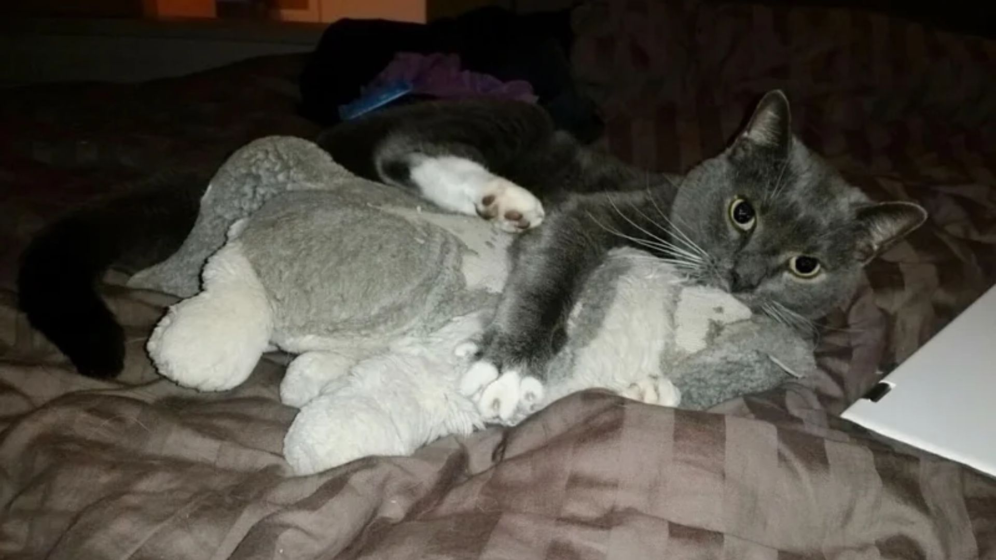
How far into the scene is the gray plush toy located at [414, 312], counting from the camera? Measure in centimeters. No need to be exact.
58 cm.

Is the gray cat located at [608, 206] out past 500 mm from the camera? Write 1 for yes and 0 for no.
1

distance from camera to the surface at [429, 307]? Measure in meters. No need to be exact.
0.59 m.

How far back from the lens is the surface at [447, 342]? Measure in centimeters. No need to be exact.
60 cm.

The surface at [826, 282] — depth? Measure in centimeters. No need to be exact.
68 cm.

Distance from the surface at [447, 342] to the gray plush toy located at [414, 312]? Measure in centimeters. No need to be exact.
3 cm.

